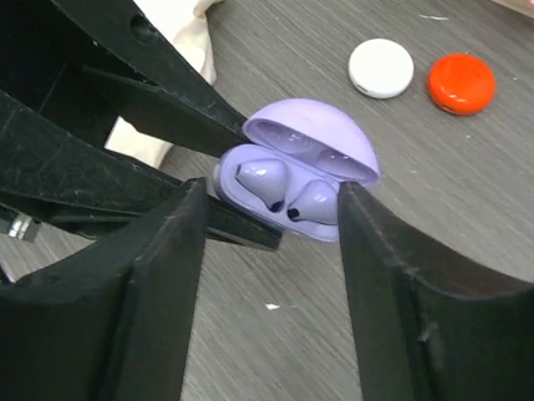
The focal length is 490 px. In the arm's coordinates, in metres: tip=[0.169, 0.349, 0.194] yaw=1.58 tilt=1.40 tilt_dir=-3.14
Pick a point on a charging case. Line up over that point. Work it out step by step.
Charging case: at (308, 133)
Where the gripper would land: (271, 199)
Gap right in the image ~ 0.012 m
Gap up in the image ~ 0.015 m
Image right, in the arm's axes = (cos(yaw), sin(yaw)) = (cos(1.58), sin(1.58)) = (-0.009, 1.000)
Image up, in the arm's axes = (-sin(yaw), cos(yaw)) = (-1.000, -0.009)
Move = gap right * image right + gap up * image up = 0.012 * (-0.009, 1.000) + 0.015 * (-1.000, -0.009) = (-0.015, 0.012) m
Target = tip + move = (0.169, 0.349) + (-0.015, 0.012) = (0.154, 0.361) m
Length of the move = sqrt((-0.015)**2 + 0.012**2) = 0.019 m
Lined up to begin with (within 0.02 m)? 0.019 < 0.02, so yes
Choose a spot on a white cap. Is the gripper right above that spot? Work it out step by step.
White cap: at (380, 64)
Where the gripper would land: (271, 199)
Gap right in the image ~ 0.081 m
Gap up in the image ~ 0.169 m
Image right, in the arm's axes = (cos(yaw), sin(yaw)) = (cos(1.58), sin(1.58)) = (-0.009, 1.000)
Image up, in the arm's axes = (-sin(yaw), cos(yaw)) = (-1.000, -0.009)
Move = gap right * image right + gap up * image up = 0.081 * (-0.009, 1.000) + 0.169 * (-1.000, -0.009) = (-0.170, 0.079) m
Target = tip + move = (0.169, 0.349) + (-0.170, 0.079) = (-0.001, 0.428) m
Length of the move = sqrt((-0.170)**2 + 0.079**2) = 0.187 m
Lined up (within 0.02 m)? 0.187 >= 0.02, so no
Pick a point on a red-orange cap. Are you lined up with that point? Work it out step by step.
Red-orange cap: at (461, 84)
Where the gripper would land: (271, 199)
Gap right in the image ~ 0.139 m
Gap up in the image ~ 0.153 m
Image right, in the arm's axes = (cos(yaw), sin(yaw)) = (cos(1.58), sin(1.58)) = (-0.009, 1.000)
Image up, in the arm's axes = (-sin(yaw), cos(yaw)) = (-1.000, -0.009)
Move = gap right * image right + gap up * image up = 0.139 * (-0.009, 1.000) + 0.153 * (-1.000, -0.009) = (-0.154, 0.138) m
Target = tip + move = (0.169, 0.349) + (-0.154, 0.138) = (0.015, 0.487) m
Length of the move = sqrt((-0.154)**2 + 0.138**2) = 0.207 m
Lined up (within 0.02 m)? 0.207 >= 0.02, so no
